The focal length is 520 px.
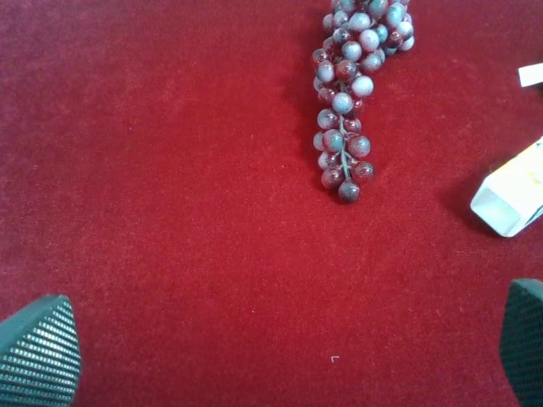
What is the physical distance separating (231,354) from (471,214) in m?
0.221

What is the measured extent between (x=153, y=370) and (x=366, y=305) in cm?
15.5

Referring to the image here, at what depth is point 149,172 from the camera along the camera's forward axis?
0.447 meters

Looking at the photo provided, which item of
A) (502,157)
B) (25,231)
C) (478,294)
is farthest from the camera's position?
(502,157)

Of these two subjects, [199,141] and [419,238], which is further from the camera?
[199,141]

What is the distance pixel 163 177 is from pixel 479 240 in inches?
10.37

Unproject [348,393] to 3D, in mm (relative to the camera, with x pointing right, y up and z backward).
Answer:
(49, -125, -344)

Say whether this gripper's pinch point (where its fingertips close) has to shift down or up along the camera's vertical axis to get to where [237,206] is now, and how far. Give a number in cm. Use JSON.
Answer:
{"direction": "up", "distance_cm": 2.6}

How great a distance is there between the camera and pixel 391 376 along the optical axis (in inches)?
13.80

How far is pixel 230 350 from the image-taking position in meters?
0.359

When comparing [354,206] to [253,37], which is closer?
[354,206]

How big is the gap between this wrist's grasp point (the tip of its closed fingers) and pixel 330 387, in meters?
0.247

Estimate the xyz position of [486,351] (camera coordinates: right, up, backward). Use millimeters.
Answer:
(146, -101, -360)

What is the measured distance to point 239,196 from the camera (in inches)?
17.02

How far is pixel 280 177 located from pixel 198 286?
11.9 centimetres

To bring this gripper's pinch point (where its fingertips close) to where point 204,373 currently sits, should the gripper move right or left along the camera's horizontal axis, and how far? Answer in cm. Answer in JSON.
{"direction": "left", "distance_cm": 5.0}

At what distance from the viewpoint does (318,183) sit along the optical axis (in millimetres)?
440

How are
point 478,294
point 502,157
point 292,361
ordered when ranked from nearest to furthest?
point 292,361, point 478,294, point 502,157

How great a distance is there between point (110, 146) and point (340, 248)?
22.4 centimetres

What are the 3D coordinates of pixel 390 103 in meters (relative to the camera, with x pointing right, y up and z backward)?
(0.110, 0.096, -0.491)

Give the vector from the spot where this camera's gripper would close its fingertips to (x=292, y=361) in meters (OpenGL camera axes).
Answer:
(0.009, -0.080, -0.235)

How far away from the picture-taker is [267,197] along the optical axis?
16.99 inches

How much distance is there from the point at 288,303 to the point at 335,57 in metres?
0.230

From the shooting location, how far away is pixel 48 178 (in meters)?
0.443

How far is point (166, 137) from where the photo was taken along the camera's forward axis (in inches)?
18.46

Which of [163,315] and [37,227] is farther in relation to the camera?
[37,227]

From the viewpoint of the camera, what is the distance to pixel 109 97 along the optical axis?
49.7 cm
